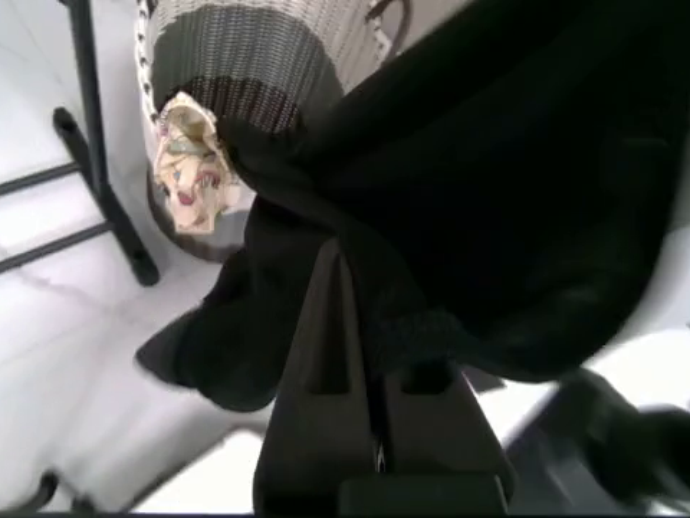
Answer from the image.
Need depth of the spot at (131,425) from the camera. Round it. The depth is 30 in.
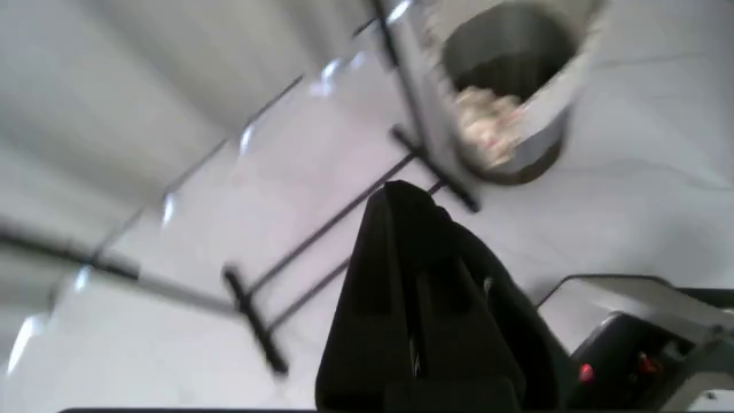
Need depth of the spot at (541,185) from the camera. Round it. The depth is 41 in.
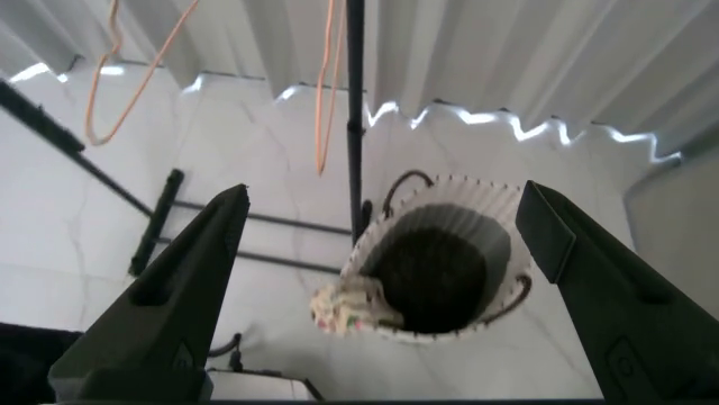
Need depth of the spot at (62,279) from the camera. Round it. The depth is 47 in.
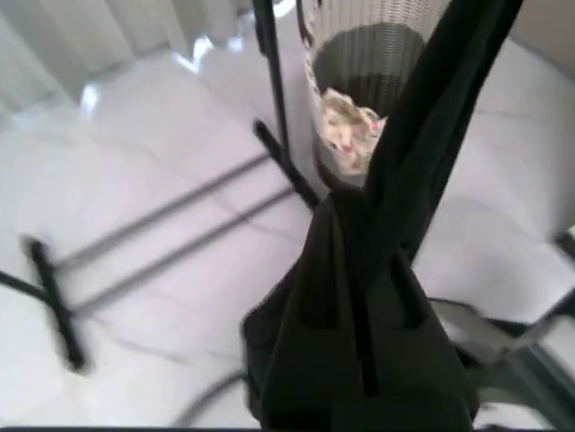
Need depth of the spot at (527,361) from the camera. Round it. The depth is 18 in.
